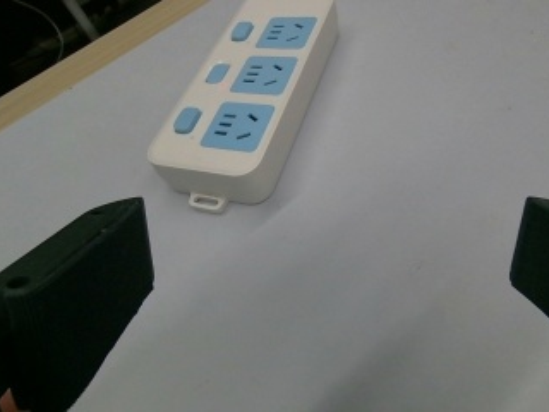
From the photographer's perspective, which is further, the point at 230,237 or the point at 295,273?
the point at 230,237

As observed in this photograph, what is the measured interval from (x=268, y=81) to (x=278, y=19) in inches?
2.54

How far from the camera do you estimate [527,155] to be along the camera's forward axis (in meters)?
0.18

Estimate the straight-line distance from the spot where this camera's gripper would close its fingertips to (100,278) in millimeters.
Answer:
64

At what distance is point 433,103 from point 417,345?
0.14 metres

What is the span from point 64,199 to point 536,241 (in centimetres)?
26.0

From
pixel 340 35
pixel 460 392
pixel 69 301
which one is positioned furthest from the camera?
pixel 340 35

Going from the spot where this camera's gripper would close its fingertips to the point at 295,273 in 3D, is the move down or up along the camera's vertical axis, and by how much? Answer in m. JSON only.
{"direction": "down", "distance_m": 0.031}

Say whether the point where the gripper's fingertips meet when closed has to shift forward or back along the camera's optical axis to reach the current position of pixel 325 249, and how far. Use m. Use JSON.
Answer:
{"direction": "forward", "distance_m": 0.074}

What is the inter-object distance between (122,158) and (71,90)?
11.5 centimetres

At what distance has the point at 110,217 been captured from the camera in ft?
0.27

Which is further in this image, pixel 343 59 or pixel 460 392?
pixel 343 59

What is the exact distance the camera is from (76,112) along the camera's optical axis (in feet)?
1.00

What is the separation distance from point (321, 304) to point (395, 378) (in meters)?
0.04

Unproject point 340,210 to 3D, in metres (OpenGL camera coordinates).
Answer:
(0.035, -0.002, -0.195)

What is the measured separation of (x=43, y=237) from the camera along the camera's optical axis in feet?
0.78

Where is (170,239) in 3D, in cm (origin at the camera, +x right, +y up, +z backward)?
(-5.7, -1.9, -21.2)

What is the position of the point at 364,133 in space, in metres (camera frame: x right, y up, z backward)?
(0.054, 0.044, -0.219)

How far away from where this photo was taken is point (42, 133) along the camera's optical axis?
30.0cm

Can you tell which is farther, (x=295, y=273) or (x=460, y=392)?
(x=295, y=273)

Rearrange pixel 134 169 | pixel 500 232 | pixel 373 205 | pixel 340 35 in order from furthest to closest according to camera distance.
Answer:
pixel 340 35
pixel 134 169
pixel 373 205
pixel 500 232

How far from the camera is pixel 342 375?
0.498ft

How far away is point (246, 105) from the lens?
214mm

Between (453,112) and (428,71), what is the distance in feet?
0.13

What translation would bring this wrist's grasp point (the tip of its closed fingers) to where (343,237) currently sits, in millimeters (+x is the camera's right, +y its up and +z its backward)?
(16, -14, -75)

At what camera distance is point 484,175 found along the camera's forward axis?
18.3 centimetres

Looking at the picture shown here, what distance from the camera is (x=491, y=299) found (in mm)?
152
